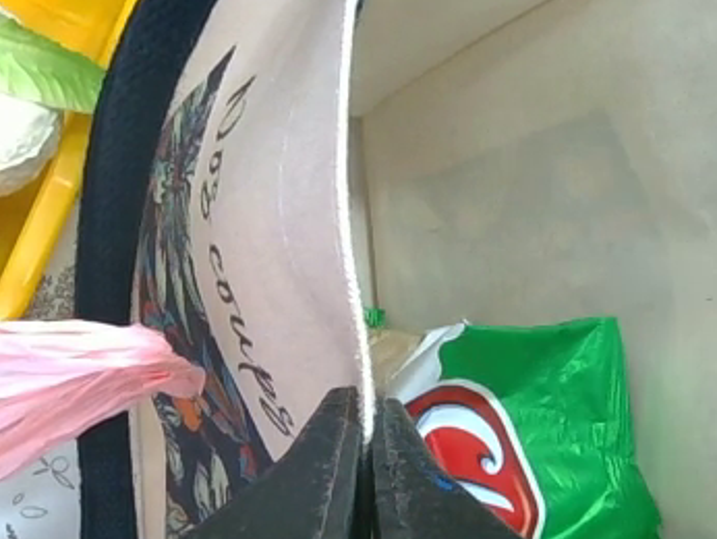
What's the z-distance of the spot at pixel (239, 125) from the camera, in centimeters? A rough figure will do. 16
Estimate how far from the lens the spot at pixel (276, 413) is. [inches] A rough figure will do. 6
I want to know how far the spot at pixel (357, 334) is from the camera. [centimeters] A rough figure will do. 13
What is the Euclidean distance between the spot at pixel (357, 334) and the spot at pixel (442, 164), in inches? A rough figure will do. 10
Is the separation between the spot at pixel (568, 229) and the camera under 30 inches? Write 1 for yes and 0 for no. 1
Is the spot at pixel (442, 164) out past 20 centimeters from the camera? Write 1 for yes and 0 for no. 1
